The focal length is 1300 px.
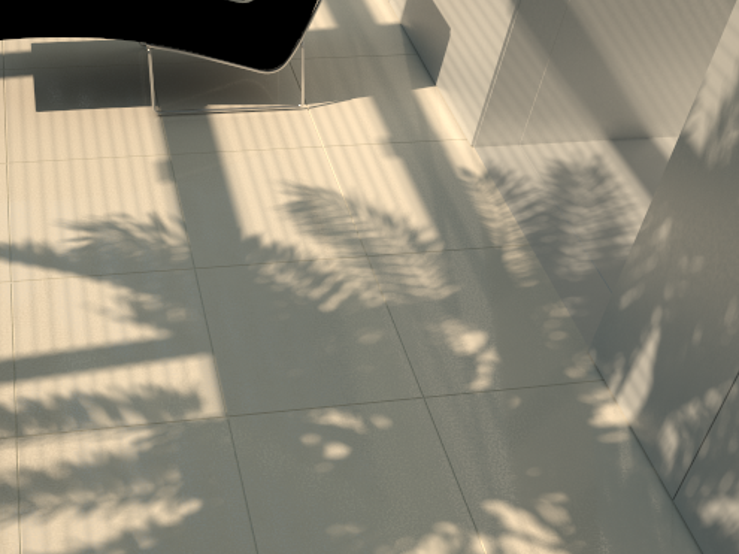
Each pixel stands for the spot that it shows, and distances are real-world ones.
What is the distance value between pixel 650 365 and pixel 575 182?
205 centimetres

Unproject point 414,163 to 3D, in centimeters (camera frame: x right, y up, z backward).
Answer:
(25, 58, -723)

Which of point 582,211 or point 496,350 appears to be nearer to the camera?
point 496,350

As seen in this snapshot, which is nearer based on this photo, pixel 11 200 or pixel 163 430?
pixel 163 430

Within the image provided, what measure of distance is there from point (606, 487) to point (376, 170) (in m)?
2.67

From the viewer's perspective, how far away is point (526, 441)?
5237 millimetres

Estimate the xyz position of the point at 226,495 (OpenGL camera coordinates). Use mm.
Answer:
(-543, -817, -4891)

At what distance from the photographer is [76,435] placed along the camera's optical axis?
16.9 feet

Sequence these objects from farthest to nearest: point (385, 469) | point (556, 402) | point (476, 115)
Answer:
point (476, 115), point (556, 402), point (385, 469)

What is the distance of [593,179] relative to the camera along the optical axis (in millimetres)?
7167

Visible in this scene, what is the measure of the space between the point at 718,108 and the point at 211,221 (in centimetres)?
262

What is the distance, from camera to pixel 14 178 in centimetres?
689

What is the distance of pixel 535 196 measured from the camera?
22.9 feet

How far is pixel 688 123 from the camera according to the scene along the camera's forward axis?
5252mm

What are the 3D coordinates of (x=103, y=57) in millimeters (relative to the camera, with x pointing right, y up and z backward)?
(-1553, 1246, -8167)

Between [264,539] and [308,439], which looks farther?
[308,439]

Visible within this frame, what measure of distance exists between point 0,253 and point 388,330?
1.87 m

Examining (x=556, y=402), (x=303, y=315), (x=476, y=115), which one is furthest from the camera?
(x=476, y=115)

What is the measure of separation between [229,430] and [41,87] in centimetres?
329

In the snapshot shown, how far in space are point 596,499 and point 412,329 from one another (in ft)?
4.31

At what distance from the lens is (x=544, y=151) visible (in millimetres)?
7419

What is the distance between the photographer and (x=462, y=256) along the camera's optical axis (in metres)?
6.44

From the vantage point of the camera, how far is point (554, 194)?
7007 mm
